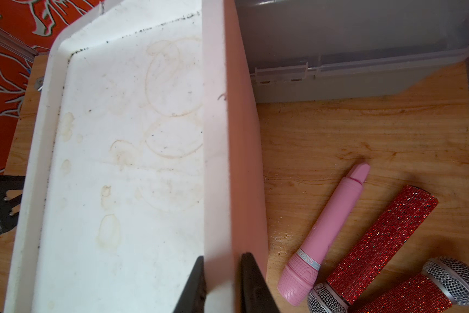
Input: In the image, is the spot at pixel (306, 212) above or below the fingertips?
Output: above
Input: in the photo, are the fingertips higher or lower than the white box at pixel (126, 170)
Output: lower
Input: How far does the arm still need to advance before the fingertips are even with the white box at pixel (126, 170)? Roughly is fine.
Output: ~6 centimetres
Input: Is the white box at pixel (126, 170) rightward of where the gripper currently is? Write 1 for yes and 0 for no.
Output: 0
